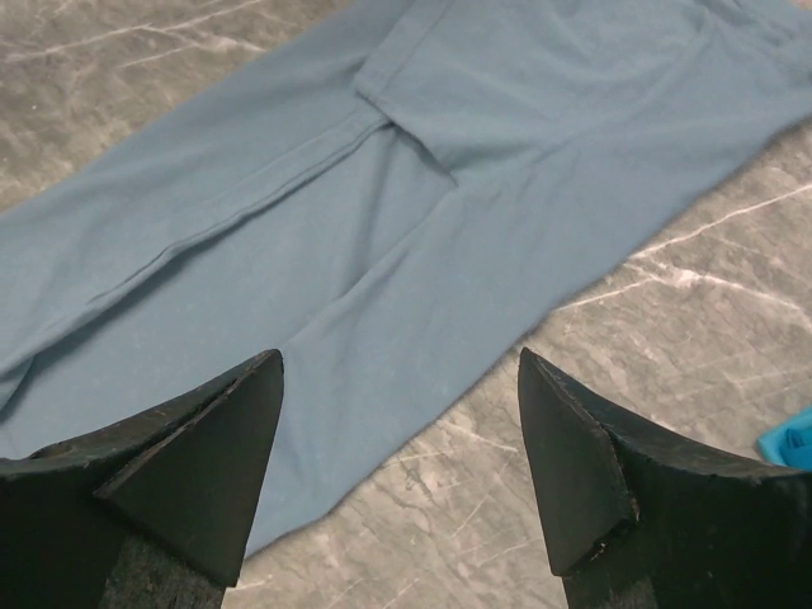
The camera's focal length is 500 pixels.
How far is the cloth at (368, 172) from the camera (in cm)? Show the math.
Physical size ≈ 28.2 cm
Edge pixels: (289, 44), (487, 367)
Apparent size = √((487 − 289)² + (367 − 44)²) = 379 px
Distance from the camera = focal length × physical size ÷ apparent size = 500 × 28.2 ÷ 379 = 37.2 cm
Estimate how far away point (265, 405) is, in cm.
13.5
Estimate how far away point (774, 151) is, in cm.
36.2
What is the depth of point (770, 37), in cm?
37.9
